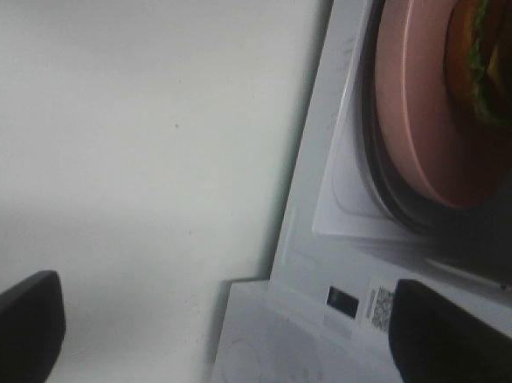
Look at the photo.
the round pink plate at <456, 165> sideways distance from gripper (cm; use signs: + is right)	17.1
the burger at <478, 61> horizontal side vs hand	right
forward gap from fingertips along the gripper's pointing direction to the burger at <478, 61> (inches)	8.1
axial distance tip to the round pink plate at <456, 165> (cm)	21.0
